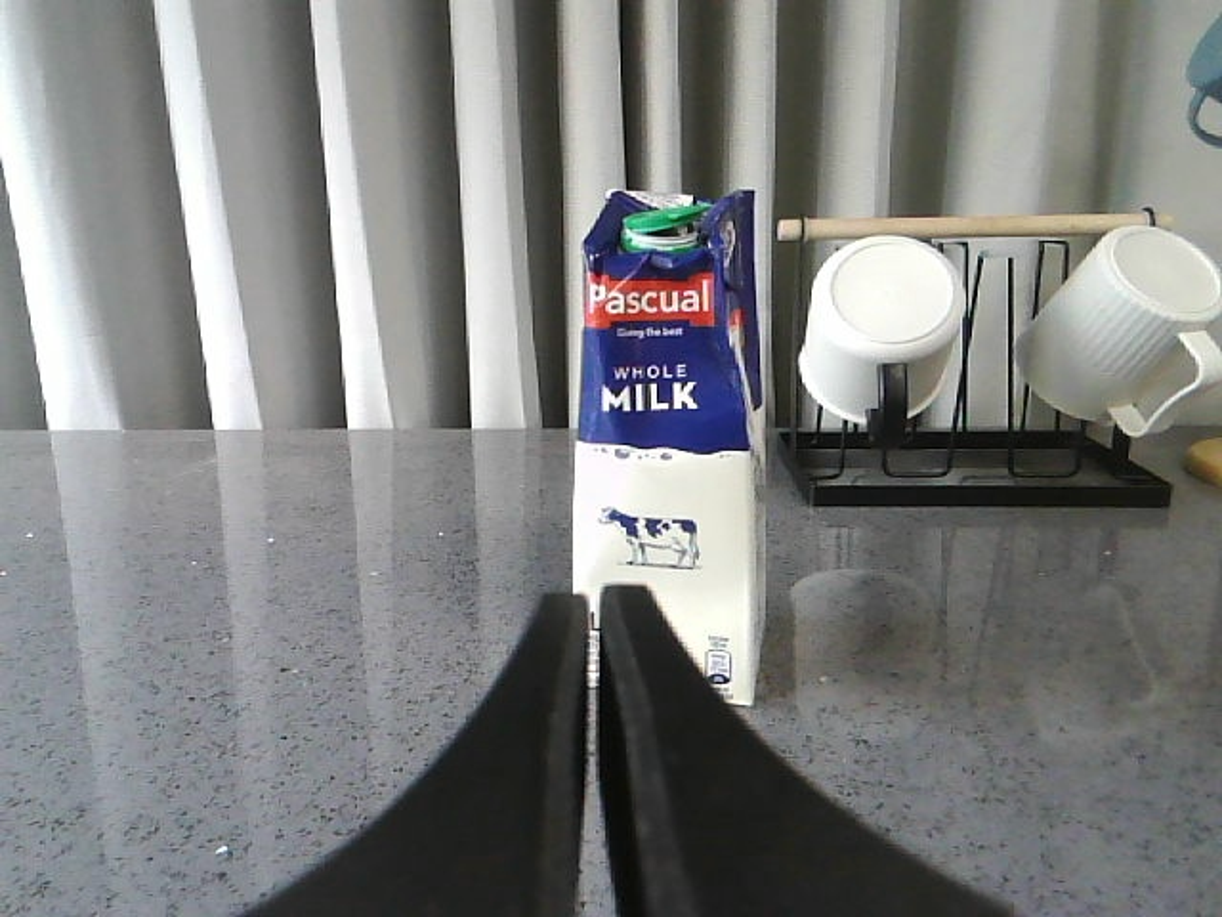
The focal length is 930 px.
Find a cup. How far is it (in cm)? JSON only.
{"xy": [884, 319], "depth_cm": 54.5}
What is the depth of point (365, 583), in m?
0.496
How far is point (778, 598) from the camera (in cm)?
47.5
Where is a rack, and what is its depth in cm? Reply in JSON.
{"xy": [1028, 463], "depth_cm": 66.1}
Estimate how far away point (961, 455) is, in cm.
68.2
